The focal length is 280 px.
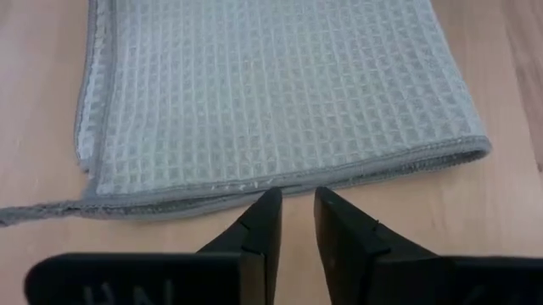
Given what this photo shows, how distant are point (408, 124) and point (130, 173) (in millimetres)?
148

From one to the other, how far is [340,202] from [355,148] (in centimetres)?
6.0

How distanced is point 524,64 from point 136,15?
9.88 inches

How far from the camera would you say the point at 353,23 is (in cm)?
17.3

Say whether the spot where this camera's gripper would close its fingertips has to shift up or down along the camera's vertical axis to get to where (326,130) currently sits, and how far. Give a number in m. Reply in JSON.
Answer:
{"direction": "up", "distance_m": 0.033}

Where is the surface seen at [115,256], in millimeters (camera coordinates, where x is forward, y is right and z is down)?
(36, -21, 13)

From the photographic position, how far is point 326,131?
15.0 cm

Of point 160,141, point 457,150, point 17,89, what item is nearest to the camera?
point 457,150

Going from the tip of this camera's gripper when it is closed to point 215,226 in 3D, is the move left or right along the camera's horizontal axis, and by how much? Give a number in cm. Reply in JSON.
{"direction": "left", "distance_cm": 4.0}

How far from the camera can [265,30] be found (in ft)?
0.586

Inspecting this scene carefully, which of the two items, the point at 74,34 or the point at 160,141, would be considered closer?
the point at 160,141

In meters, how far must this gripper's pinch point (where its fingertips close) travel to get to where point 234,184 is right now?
0.043

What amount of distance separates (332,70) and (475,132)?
0.081 m

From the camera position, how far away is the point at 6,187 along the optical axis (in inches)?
6.25

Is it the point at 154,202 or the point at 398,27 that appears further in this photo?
the point at 398,27

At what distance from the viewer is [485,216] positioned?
5.32 inches

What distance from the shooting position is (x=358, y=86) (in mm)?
157

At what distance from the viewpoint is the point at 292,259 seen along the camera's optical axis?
0.135 metres

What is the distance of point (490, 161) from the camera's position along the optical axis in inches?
5.67

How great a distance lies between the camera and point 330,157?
0.144 m

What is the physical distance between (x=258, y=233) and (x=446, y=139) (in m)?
0.110

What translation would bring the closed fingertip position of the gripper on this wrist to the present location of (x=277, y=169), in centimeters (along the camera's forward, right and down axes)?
(3.5, -0.8, -1.2)

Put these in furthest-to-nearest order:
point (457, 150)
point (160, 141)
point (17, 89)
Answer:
1. point (17, 89)
2. point (160, 141)
3. point (457, 150)

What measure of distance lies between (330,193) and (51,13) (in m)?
0.244

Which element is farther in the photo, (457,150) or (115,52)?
(115,52)

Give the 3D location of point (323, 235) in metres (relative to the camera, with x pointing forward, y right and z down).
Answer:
(0.090, 0.016, 0.026)

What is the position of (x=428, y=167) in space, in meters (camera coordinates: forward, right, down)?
(0.139, 0.079, 0.006)
